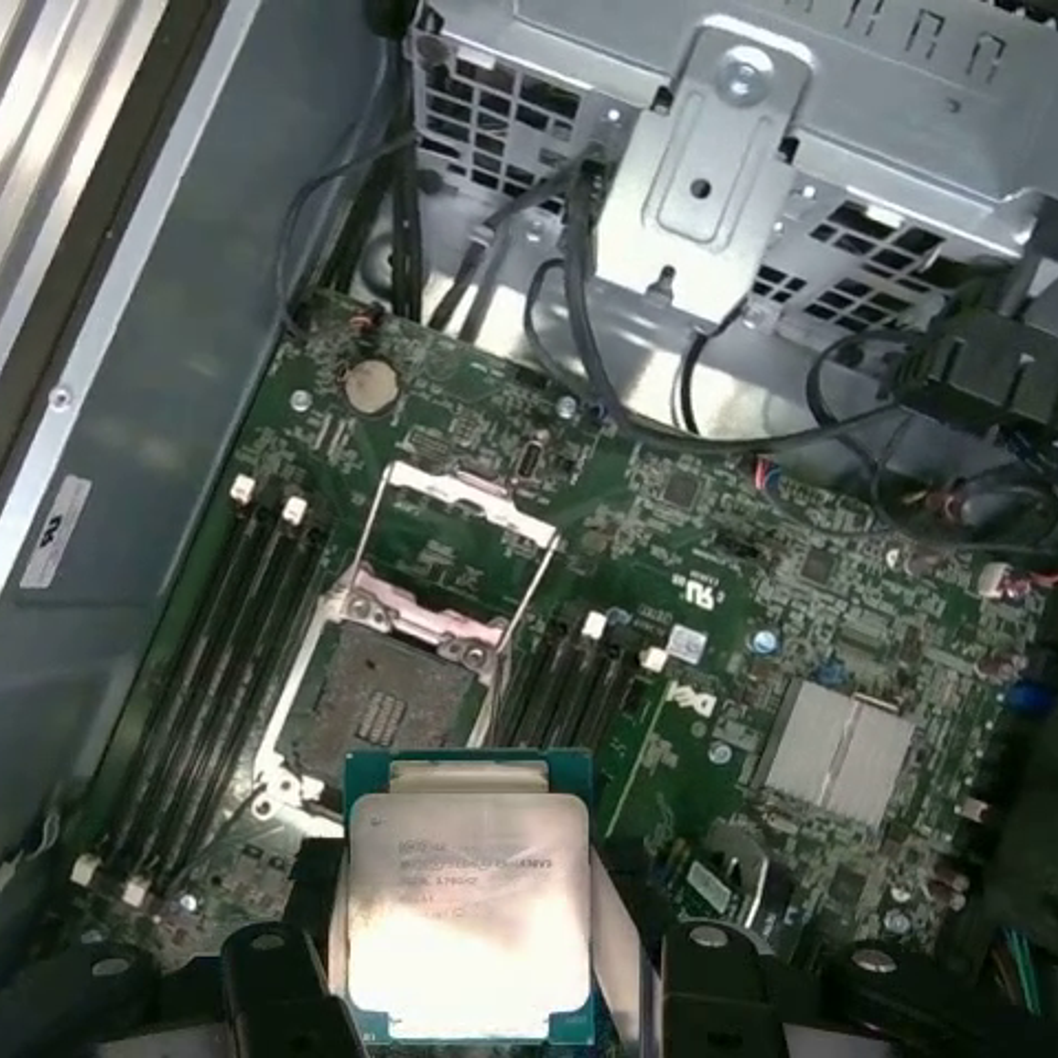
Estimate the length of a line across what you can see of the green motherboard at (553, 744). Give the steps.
True span ≈ 30.6 cm
Opposite edges: (173, 596), (960, 903)
Span in the image = √((960 - 173)² + (903 - 596)²) = 845 px
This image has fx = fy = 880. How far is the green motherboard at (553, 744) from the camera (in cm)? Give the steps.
Distance from the camera = focal length · true span / span in the image = 880 · 30.6 / 845 = 31.9 cm
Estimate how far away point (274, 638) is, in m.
0.32
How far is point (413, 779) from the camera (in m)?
0.16
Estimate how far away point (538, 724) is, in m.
0.32
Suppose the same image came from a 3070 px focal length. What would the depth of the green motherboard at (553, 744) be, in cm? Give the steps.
Distance from the camera = focal length · true span / span in the image = 3070 · 30.6 / 845 = 111.2 cm
